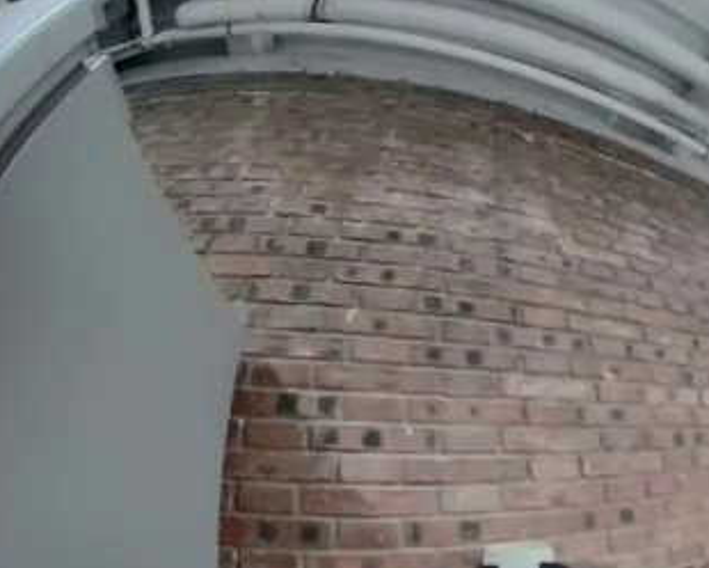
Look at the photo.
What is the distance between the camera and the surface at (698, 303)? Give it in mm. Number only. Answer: 717
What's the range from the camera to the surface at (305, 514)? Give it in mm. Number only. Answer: 543
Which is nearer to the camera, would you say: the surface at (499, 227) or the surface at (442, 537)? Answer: surface at (442, 537)
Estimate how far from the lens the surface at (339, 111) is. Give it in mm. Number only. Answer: 1139
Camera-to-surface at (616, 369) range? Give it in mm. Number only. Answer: 625
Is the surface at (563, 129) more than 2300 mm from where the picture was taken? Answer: No
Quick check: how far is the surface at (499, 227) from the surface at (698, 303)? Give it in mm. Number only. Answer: 684
